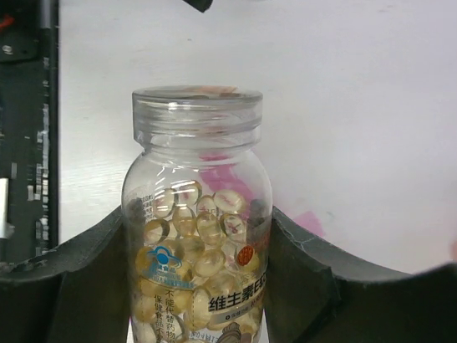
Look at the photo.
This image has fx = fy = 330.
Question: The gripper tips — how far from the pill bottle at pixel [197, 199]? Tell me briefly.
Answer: Estimated at 0.064 meters.

